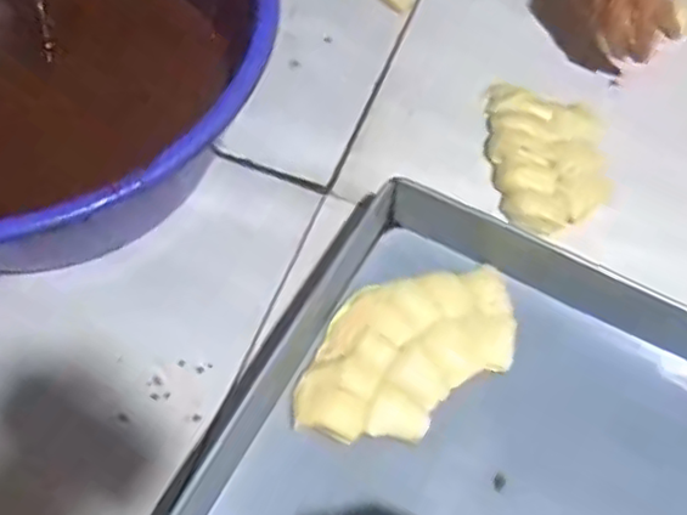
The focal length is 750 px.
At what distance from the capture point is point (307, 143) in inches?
27.13

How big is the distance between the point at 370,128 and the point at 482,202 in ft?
0.417

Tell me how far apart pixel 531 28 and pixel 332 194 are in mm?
294

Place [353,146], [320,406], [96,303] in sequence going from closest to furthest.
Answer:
[320,406]
[96,303]
[353,146]

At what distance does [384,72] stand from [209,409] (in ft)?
1.225

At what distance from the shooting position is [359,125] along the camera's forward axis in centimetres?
70.5

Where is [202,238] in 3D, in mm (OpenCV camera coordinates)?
(-121, -16, 640)

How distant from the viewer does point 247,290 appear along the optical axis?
0.613 metres

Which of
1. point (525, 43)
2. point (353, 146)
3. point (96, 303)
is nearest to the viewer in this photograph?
point (96, 303)

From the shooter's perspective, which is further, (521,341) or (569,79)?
(569,79)

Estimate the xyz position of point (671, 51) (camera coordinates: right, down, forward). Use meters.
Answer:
(0.331, -0.208, 0.749)

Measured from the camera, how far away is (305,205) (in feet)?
2.166

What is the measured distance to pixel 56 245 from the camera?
2.004ft

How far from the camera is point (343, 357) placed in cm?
56.8

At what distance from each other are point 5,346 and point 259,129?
0.283 meters

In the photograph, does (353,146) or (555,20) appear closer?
(353,146)

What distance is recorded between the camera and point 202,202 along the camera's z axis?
656mm

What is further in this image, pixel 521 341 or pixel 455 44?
pixel 455 44

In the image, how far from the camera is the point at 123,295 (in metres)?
0.610

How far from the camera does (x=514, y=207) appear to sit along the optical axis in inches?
26.15

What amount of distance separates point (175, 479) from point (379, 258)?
236 millimetres

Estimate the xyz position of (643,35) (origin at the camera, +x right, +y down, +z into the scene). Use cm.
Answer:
(27.5, -20.3, 68.1)

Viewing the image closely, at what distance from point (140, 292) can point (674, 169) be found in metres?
0.511
